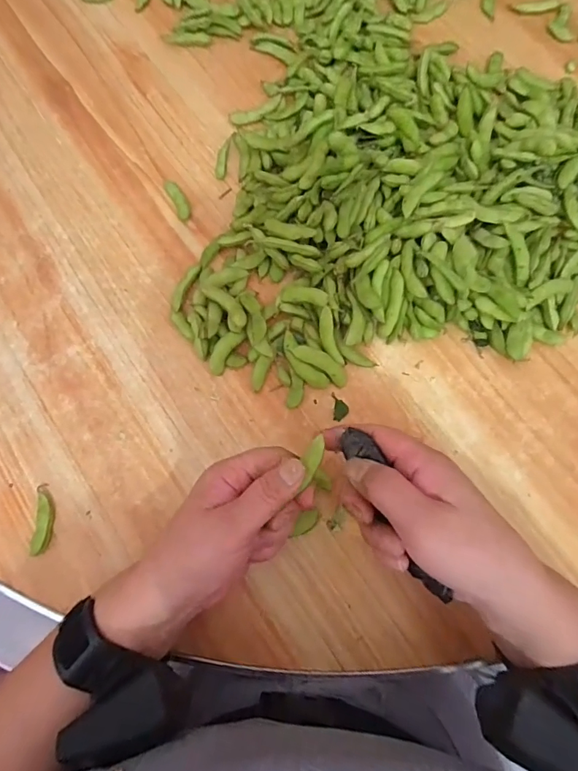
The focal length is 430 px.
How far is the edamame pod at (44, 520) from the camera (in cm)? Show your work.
Opposite edges: (46, 485), (37, 556)
Real size ≈ 5.6 cm
Apparent size = √((46 - 37)² + (556 - 485)²) = 72 px
Depth = focal length × real size / apparent size = 430 × 5.6 / 72 = 33.4 cm
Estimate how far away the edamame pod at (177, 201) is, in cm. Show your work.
Opposite edges: (167, 180), (187, 221)
Real size ≈ 4.4 cm
Apparent size = √((187 - 167)² + (221 - 180)²) = 46 px
Depth = focal length × real size / apparent size = 430 × 4.4 / 46 = 41.1 cm
